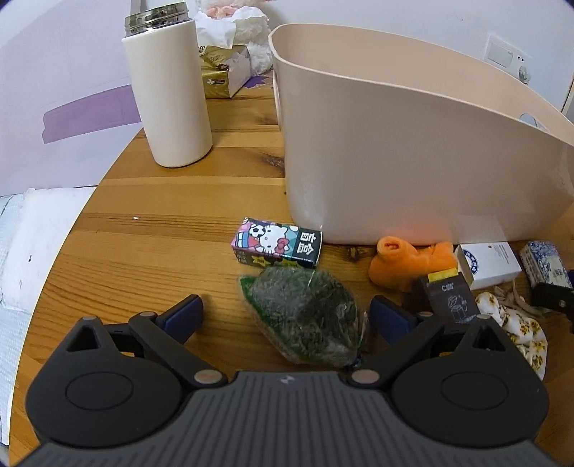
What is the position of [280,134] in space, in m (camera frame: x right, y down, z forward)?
(-0.008, -0.106, 0.271)

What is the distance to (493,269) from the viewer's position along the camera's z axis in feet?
0.495

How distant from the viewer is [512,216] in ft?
0.461

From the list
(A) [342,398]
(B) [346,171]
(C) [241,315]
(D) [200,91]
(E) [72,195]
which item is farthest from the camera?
(E) [72,195]

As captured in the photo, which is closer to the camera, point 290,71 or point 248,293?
point 290,71

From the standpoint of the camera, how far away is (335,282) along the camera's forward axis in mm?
135

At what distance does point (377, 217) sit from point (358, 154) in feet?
0.153

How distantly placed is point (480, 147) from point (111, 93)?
2.048 ft

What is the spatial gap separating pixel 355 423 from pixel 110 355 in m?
0.067

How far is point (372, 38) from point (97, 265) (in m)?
0.329

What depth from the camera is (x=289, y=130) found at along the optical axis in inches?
4.81

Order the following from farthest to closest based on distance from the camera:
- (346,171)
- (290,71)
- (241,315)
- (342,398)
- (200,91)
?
(200,91) > (241,315) > (346,171) > (290,71) > (342,398)

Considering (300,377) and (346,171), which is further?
(346,171)

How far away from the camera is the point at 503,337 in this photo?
6.7cm

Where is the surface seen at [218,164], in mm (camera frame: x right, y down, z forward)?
(-65, -65, 239)

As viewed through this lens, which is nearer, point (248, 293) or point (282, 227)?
point (248, 293)

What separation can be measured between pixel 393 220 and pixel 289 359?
0.096 metres

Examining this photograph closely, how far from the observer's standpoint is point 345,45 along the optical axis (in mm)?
220

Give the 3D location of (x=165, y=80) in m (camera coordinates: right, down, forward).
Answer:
(-0.095, -0.120, 0.168)

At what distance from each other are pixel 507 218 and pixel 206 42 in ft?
1.369

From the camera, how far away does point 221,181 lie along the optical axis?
223mm

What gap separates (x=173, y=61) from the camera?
159mm

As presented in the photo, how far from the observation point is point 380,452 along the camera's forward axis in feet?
0.115
